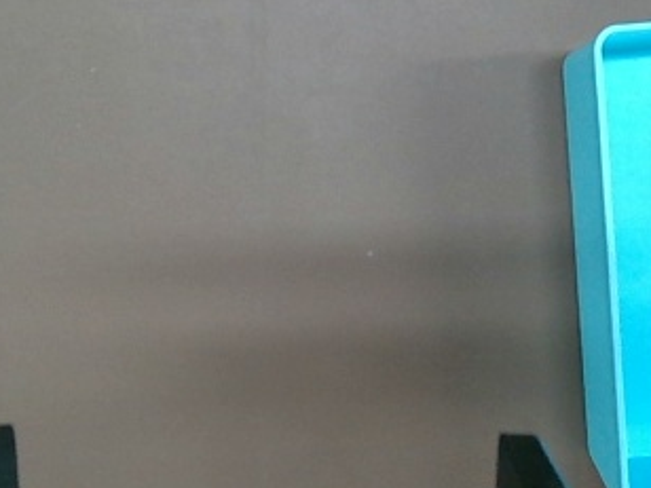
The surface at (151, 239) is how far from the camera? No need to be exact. Around 23 inches.
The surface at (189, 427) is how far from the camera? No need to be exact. Around 24 inches.
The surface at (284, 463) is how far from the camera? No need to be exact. Around 24 inches.
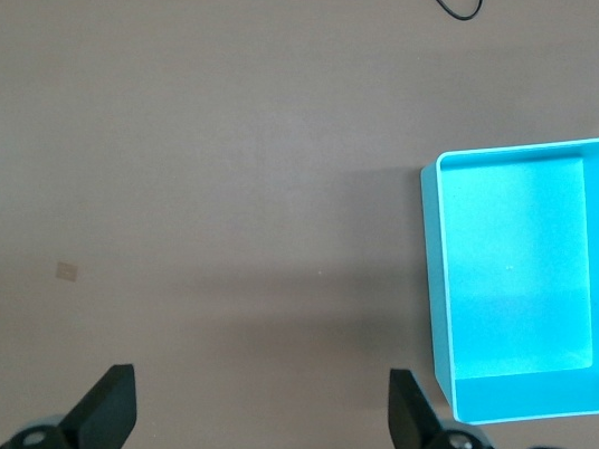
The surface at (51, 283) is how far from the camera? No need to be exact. Around 24 inches.
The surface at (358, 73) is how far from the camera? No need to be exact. Around 23 inches.
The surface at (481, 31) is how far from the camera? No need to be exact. Around 23 inches.
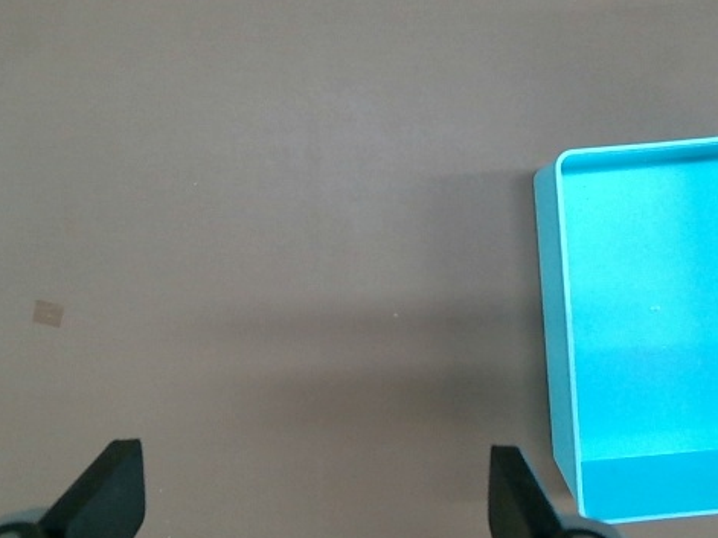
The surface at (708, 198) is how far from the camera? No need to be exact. Around 23 inches.
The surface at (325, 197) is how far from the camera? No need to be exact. Around 23 inches.
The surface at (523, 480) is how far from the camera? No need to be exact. Around 5 inches.
